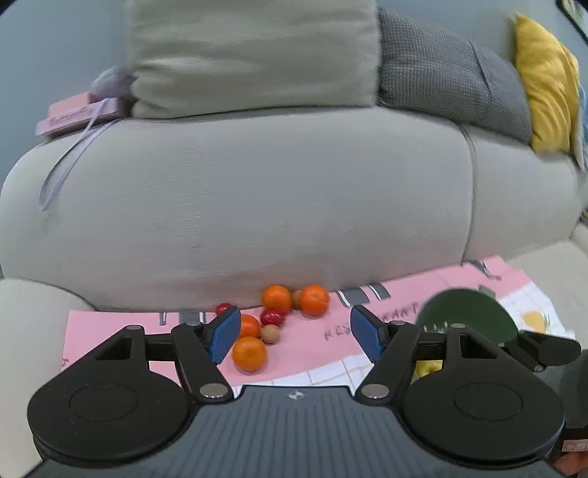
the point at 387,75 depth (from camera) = 39 centimeters.
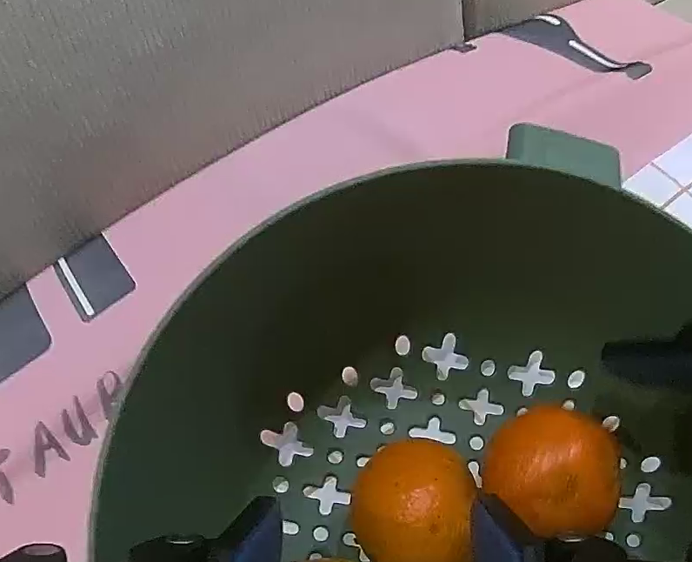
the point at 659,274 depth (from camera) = 17 centimeters.
